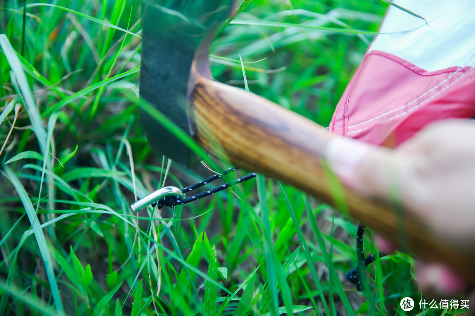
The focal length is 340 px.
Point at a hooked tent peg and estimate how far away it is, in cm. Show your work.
Pixel: (155, 197)
Edges: (130, 207), (179, 188)
Size in the image = √((179 - 130)² + (207 - 188)²) = 53 px
Physical size ≈ 3.5 cm
Distance = focal length · physical size / size in the image = 340 · 3.5 / 53 = 22.5 cm
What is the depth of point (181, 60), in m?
0.200
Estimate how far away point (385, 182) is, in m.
0.143
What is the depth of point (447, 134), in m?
0.141
